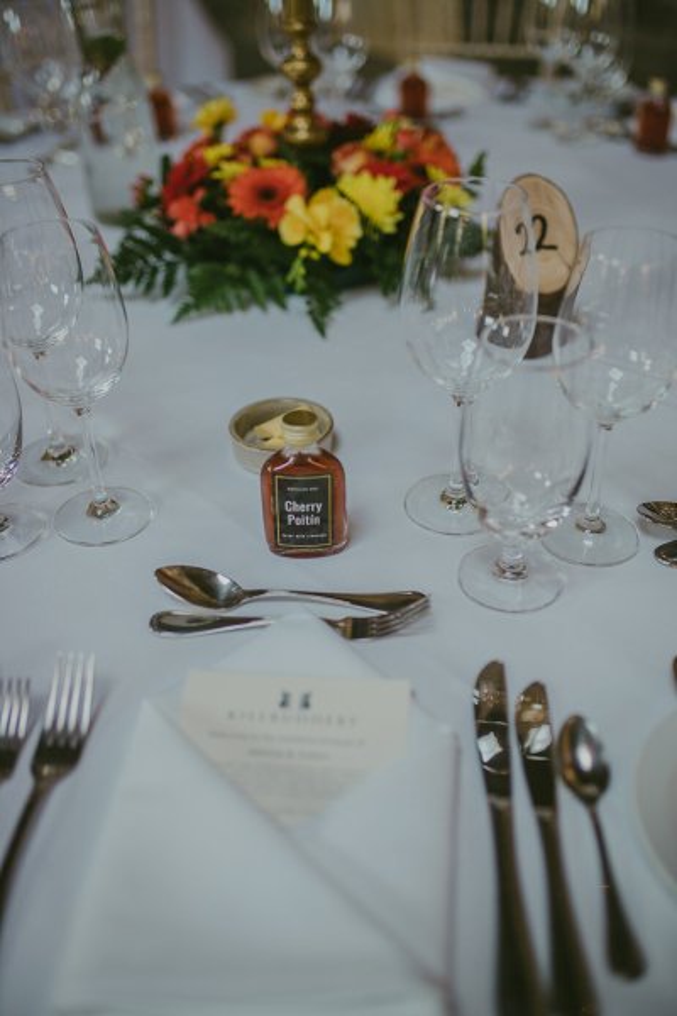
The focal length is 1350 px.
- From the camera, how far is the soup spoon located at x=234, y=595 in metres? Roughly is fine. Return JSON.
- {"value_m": 0.85}
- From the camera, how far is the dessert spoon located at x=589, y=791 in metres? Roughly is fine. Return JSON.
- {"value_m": 0.72}
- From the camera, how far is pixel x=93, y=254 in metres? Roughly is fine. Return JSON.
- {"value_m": 0.92}
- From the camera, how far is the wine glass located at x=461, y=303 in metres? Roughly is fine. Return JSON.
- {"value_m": 0.92}
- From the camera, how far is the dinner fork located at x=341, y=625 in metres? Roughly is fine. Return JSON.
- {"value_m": 0.82}
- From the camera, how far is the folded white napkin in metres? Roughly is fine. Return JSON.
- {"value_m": 0.66}
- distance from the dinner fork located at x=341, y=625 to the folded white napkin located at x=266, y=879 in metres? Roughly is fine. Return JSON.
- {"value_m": 0.20}
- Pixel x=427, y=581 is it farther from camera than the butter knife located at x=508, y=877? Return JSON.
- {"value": true}
